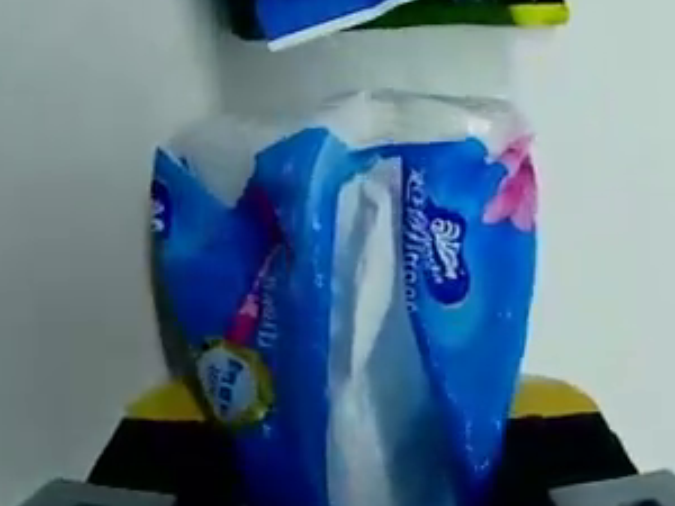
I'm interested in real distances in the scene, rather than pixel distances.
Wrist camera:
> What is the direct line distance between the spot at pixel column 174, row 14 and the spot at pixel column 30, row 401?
about 15.0 centimetres
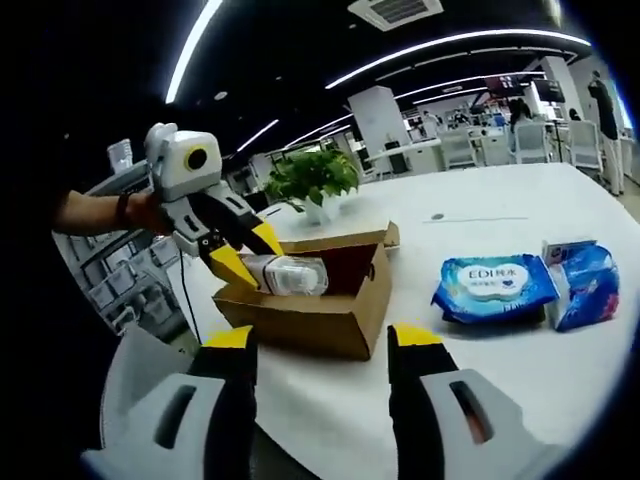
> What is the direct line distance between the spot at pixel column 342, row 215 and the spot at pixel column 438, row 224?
about 43.0 centimetres
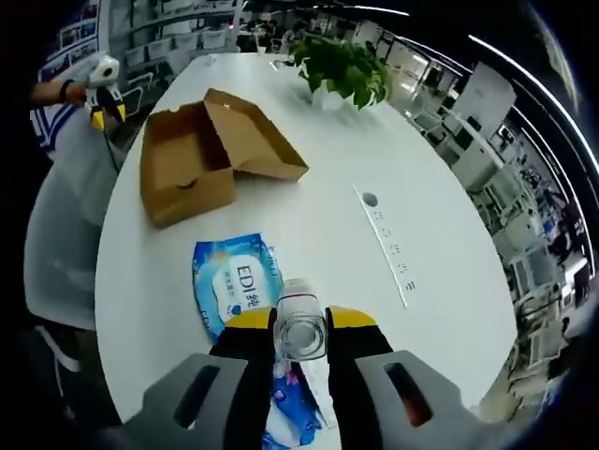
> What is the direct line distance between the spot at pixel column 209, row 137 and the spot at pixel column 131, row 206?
about 25.5 centimetres
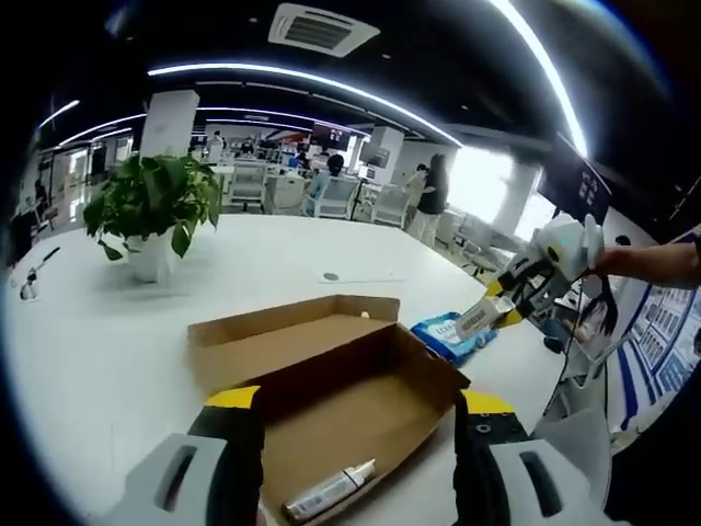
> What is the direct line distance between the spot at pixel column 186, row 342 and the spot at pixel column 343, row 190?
about 255.3 centimetres
